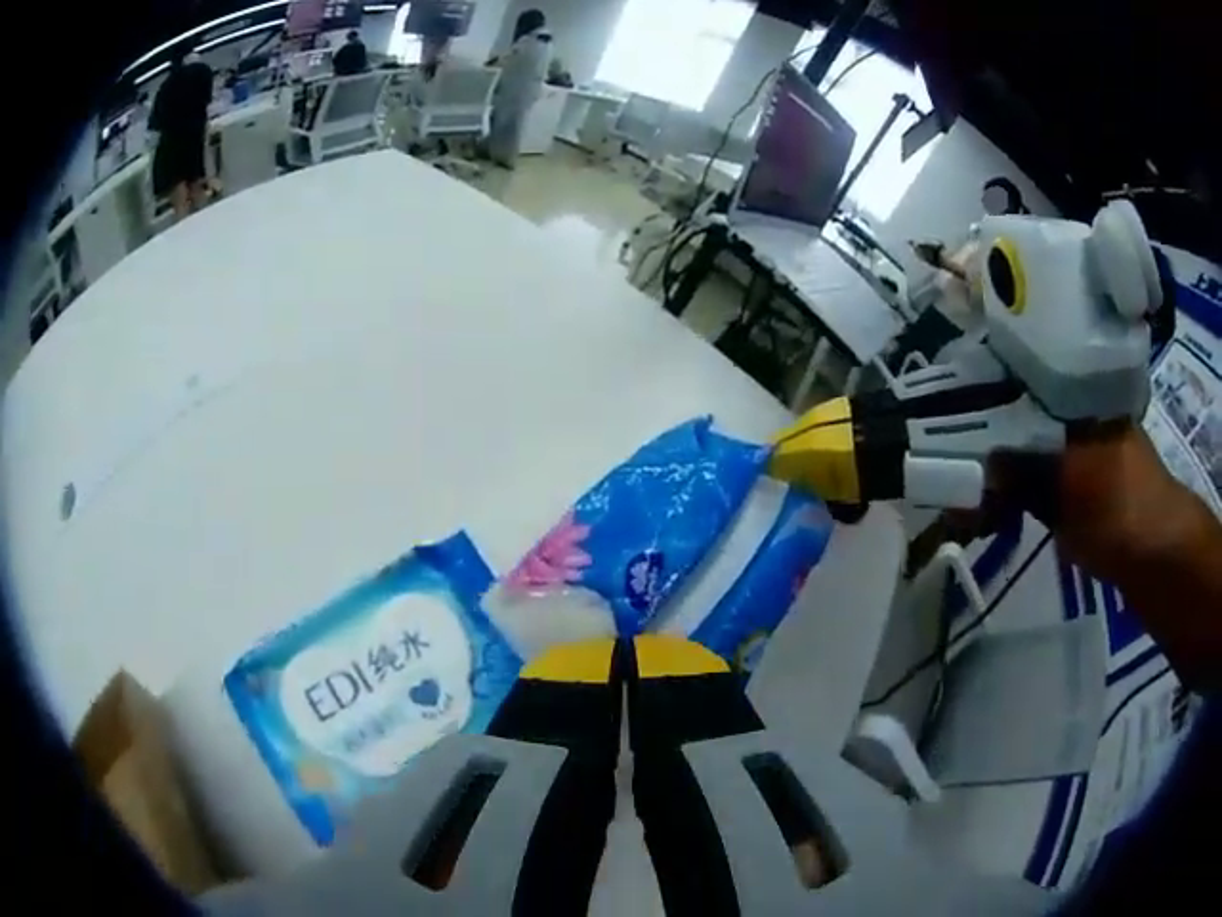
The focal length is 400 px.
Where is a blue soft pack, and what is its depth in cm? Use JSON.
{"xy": [646, 524], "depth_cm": 12.9}
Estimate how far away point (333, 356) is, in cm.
26.9
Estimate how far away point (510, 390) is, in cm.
31.4
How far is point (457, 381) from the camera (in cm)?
30.1
